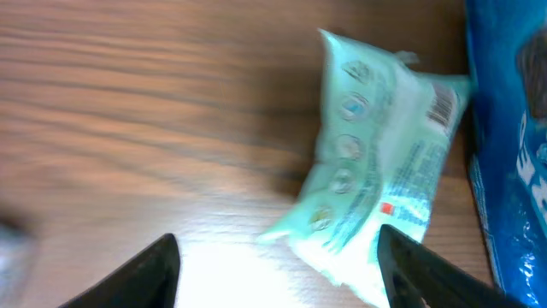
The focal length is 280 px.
Input: From which side should air be blown at the mint packet @ [391, 110] to move it away from the photo's middle, right or left?
Output: Left
Input: In pixel coordinates, is x of the mint packet @ [391, 110] minus x of the blue pack @ [508, 26] positive or negative?
Output: Negative
Input: Turning the image 90 degrees counterclockwise, in which half would the blue pack @ [508, 26] land, bottom or top?
Output: Top
